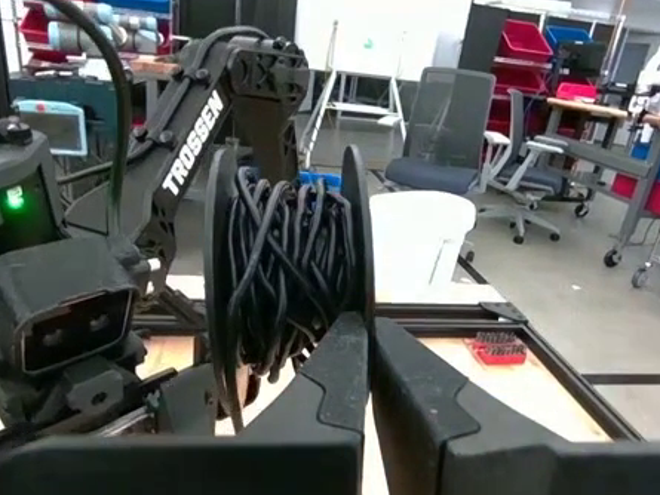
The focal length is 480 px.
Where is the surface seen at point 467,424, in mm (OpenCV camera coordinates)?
(18, 23, 61)

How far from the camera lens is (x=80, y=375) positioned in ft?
0.659

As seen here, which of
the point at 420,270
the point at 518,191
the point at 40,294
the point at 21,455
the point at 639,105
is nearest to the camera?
the point at 21,455

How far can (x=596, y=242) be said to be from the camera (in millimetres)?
3661

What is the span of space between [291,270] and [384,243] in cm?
175.0

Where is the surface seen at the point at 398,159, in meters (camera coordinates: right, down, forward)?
(0.421, -0.548, 3.005)

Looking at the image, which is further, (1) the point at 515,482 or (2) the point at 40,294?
(2) the point at 40,294

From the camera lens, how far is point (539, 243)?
3494 mm

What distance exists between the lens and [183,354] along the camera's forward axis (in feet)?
2.051

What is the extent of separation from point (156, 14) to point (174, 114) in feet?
13.000

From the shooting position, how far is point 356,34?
4.647 meters

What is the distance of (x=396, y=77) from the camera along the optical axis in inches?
191.12

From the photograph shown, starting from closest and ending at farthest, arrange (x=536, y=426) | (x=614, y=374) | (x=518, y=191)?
(x=536, y=426) < (x=614, y=374) < (x=518, y=191)

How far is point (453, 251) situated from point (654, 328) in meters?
1.370

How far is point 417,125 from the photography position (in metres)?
3.127

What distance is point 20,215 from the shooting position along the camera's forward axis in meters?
0.220

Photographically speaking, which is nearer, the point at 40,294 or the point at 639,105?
the point at 40,294

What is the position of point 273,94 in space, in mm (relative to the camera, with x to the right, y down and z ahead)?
(-53, -143, 449)

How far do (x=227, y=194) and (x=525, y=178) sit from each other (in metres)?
3.683

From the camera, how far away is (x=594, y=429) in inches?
22.95

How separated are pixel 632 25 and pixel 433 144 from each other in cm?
318.1

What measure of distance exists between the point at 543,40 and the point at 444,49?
92.0 centimetres
